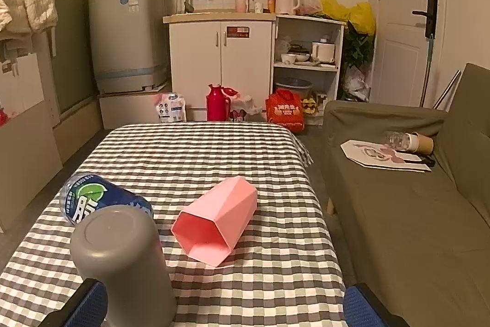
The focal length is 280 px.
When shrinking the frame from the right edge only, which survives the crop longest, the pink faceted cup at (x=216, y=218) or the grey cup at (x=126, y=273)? The grey cup
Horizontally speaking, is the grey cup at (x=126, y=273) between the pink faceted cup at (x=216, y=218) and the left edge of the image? Yes
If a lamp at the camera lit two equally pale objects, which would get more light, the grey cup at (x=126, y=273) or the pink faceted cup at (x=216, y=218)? The grey cup
